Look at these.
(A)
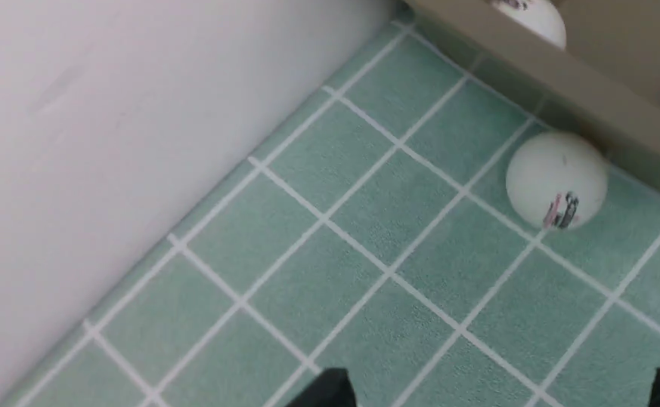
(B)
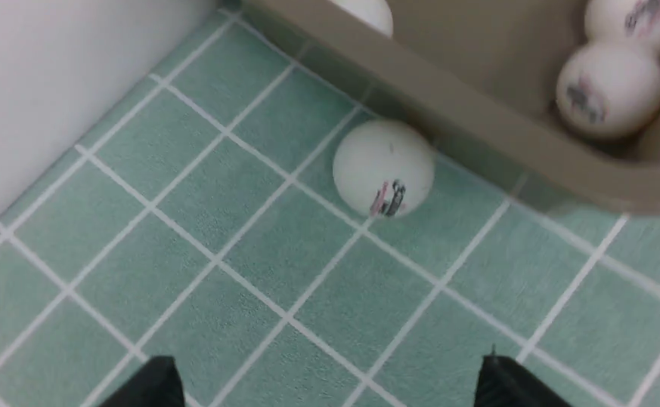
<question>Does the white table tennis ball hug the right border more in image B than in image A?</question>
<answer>no</answer>
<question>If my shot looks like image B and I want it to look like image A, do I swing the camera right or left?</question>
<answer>left</answer>
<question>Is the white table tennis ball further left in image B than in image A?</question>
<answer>yes</answer>
